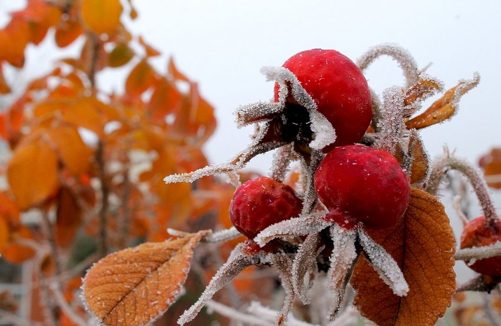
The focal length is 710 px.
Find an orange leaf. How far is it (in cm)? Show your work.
Position in the image: (139, 280)
Endpoints: (89, 310), (206, 233)
Size in pixels = √((206 - 89)² + (310 - 233)²) = 140 px
Actual size ≈ 3.7 cm
Distance from the camera = focal length · actual size / size in pixels = 710 · 3.7 / 140 = 18.8 cm
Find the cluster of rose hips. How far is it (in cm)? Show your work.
Position in the image: (342, 163)
Endpoints: (325, 218), (349, 59)
Size in pixels = √((349 - 325)² + (218 - 59)²) = 161 px
Actual size ≈ 3.6 cm
Distance from the camera = focal length · actual size / size in pixels = 710 · 3.6 / 161 = 15.9 cm
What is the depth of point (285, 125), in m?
0.165
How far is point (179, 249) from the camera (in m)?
0.199
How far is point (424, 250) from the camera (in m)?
0.170
